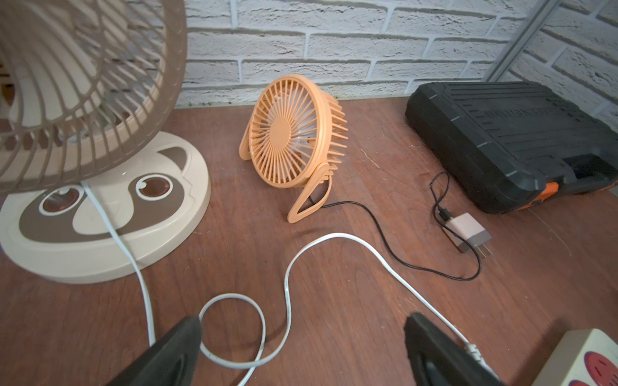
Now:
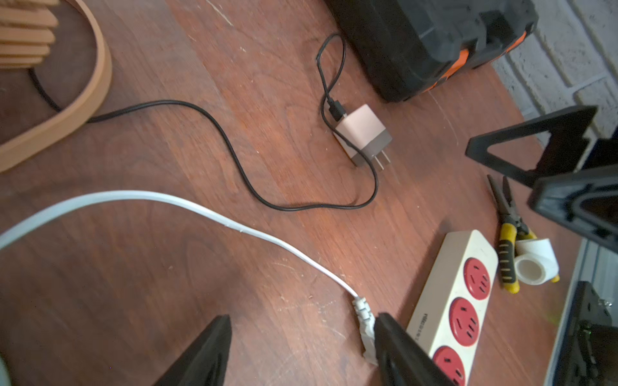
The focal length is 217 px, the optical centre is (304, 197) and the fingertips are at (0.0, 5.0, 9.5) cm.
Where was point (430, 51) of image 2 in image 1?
[517, 184]
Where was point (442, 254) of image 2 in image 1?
[561, 346]
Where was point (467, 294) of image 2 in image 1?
[592, 382]
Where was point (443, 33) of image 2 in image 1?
[526, 173]
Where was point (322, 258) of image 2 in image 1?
[437, 307]
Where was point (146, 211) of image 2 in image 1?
[339, 250]
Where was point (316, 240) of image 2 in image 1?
[432, 294]
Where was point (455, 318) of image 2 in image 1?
out of view
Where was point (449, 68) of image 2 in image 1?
[538, 194]
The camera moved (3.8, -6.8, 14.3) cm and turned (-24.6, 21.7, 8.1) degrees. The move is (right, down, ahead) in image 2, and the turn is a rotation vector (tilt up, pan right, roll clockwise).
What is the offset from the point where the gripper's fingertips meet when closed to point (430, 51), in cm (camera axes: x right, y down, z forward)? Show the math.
Match in image 1: (517, 184)
Lens distortion: small
With the camera's turn undone = (517, 184) rotated by (24.6, -21.7, -8.1) degrees = (402, 75)
Parallax in x = 402 - 430 = -28 px
Pixels from centre = 402 - 304 = 98 px
Depth = (focal length * move right - pixels from centre * move ahead) / parallax = (217 * 3.8 - 98 * 14.3) / (-28) = (824.6 - 1401.4) / (-28) = -576.8 / (-28) = 20.6 cm
Right of the camera: about 12.1 cm
Down from the camera: about -13.1 cm
Offset = (right, down, depth) - fingertips = (12.1, -13.1, 20.6) - (0.0, 5.0, 9.5) = (12.1, -18.1, 11.1) cm
Between the fingers? no
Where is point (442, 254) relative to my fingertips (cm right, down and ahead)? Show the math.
Match in image 1: (561, 346)
Lens distortion: small, but non-square pixels can throw off triangulation
Depth by eye: about 23.4 cm
Right of the camera: about 14.9 cm
Down from the camera: about 5.8 cm
Offset = (right, down, depth) - fingertips = (14.9, 5.8, 23.4) - (0.0, 5.0, 9.5) = (14.9, 0.8, 13.9) cm
Between the fingers? no
